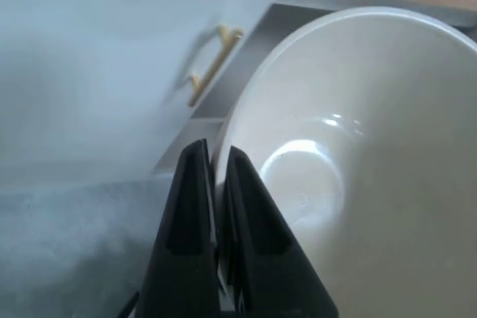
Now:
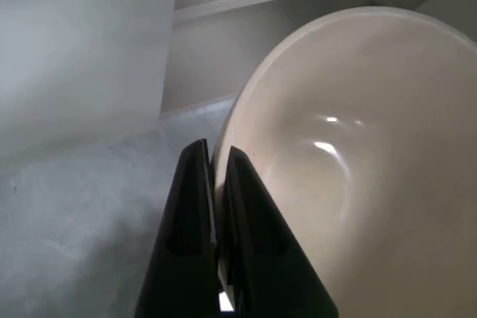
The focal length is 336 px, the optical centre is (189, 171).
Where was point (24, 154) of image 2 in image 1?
[57, 179]
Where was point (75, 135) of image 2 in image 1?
[96, 173]
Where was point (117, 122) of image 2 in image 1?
[126, 169]
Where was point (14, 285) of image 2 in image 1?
[12, 281]
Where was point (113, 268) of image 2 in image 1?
[92, 279]
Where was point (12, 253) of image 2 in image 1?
[16, 255]
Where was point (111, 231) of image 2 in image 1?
[95, 250]
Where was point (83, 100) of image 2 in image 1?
[121, 151]
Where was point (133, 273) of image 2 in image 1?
[107, 285]
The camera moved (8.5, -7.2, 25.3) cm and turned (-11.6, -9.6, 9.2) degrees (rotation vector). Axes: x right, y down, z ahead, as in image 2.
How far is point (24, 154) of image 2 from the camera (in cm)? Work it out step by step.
Match in image 1: (57, 179)
Lens distortion: small
Without the rotation = (57, 179) rotated by (11.6, 9.6, -9.2) degrees = (115, 128)
Shift in x = 115 − 24 = 91 px
Pixels from centre = 115 − 189 = -74 px
Depth = (focal length × move right − pixels from centre × move ahead) ÷ shift = (336 × 8.5 − (-74) × 25.3) ÷ 91 = (2856 − (-1872.2)) ÷ 91 = 4728.2 ÷ 91 = 52.0 cm
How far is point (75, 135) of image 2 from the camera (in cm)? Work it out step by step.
Match in image 1: (96, 173)
Lens distortion: small
Without the rotation = (96, 173) rotated by (11.6, 9.6, -9.2) degrees = (149, 116)
Shift in x = 149 − 75 = 74 px
Pixels from centre = 149 − 189 = -40 px
Depth = (focal length × move right − pixels from centre × move ahead) ÷ shift = (336 × 8.5 − (-40) × 25.3) ÷ 74 = (2856 − (-1012)) ÷ 74 = 3868 ÷ 74 = 52.3 cm
